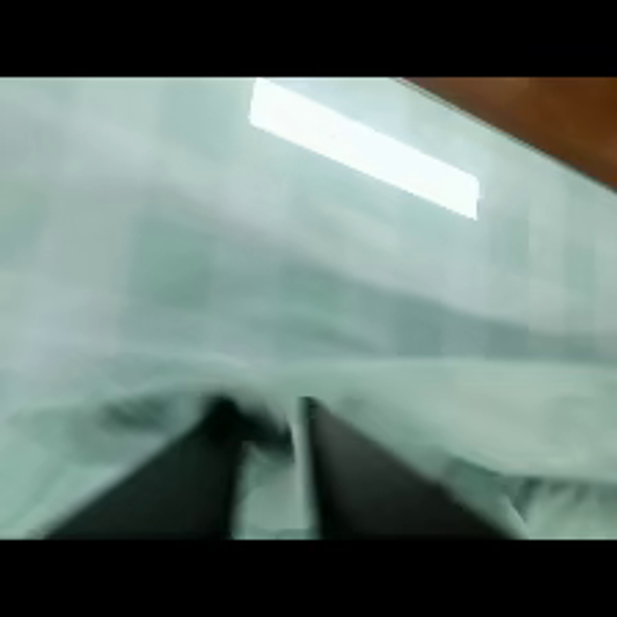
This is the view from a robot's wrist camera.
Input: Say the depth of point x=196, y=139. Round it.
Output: Maybe 33 cm.
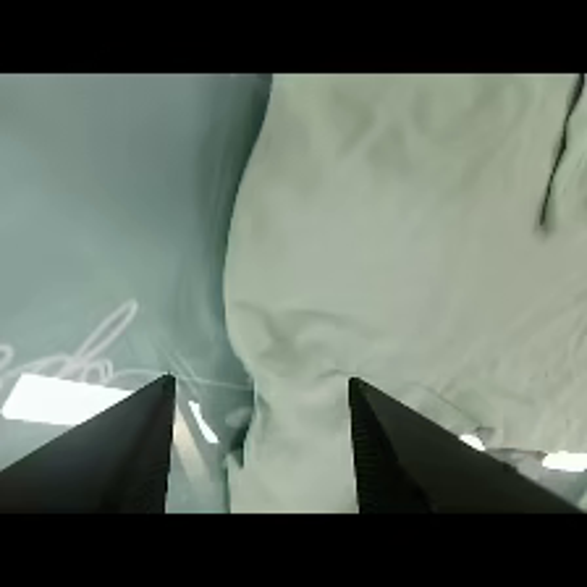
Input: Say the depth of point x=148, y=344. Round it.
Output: Maybe 24 cm.
